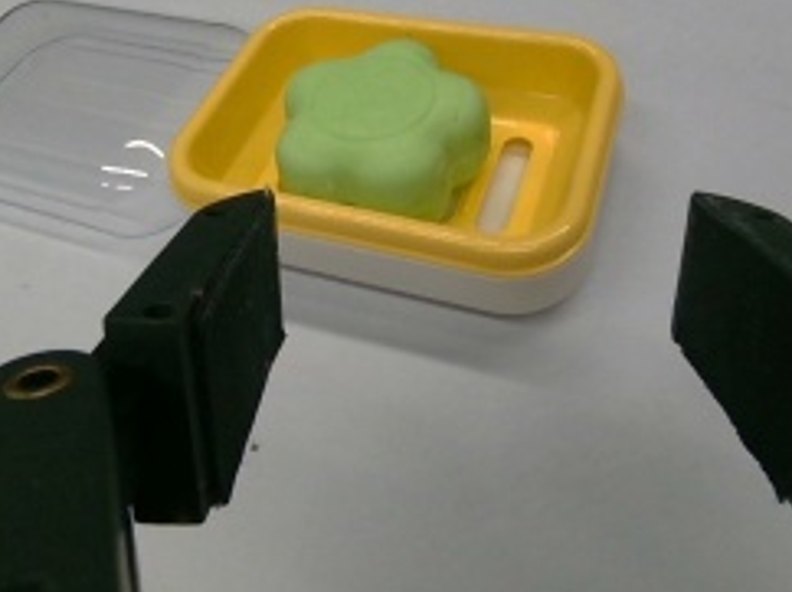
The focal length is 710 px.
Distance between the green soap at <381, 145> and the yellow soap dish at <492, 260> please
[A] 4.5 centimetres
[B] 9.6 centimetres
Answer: [A]
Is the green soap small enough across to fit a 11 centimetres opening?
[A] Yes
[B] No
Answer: [A]
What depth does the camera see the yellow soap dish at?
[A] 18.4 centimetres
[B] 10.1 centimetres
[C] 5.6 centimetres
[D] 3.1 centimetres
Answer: [A]
